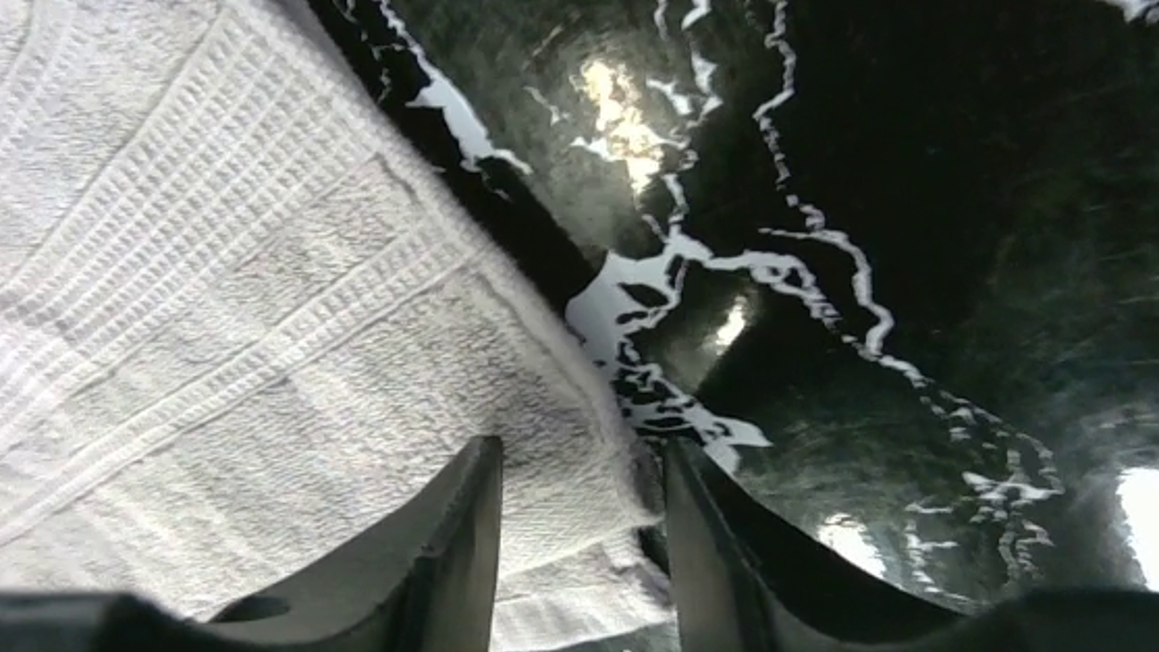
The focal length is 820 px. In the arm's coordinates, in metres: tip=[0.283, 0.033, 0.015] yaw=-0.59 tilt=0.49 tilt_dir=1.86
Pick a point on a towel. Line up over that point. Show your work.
Towel: at (217, 320)
Where the gripper would land: (585, 453)
Offset right in the image ~ -0.078 m
Offset up in the image ~ 0.015 m
Image right, in the arm's axes = (cos(yaw), sin(yaw)) = (cos(-0.59), sin(-0.59)) = (0.831, -0.556)
Image up, in the arm's axes = (-sin(yaw), cos(yaw)) = (0.556, 0.831)
Move = offset right * image right + offset up * image up = -0.078 * (0.831, -0.556) + 0.015 * (0.556, 0.831) = (-0.056, 0.056) m
Target = tip + move = (0.283, 0.033) + (-0.056, 0.056) = (0.227, 0.089) m
Distance to move = sqrt((-0.056)**2 + 0.056**2) = 0.079 m
Lined up to begin with (within 0.02 m)? 0.079 >= 0.02, so no
